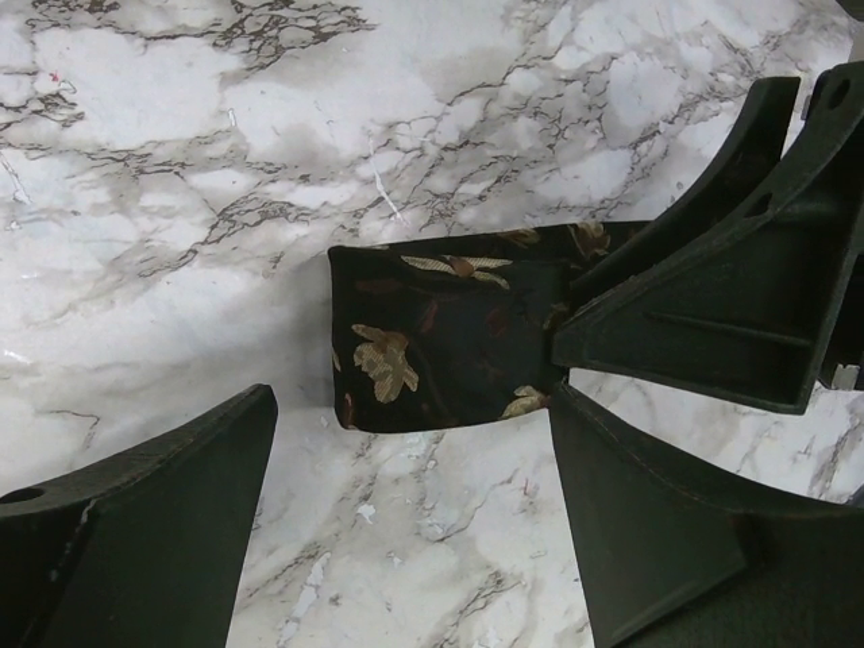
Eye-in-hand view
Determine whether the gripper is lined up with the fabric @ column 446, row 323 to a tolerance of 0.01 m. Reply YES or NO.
NO.
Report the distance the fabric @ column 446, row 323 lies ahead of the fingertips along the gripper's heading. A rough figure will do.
About 4 cm along the axis.
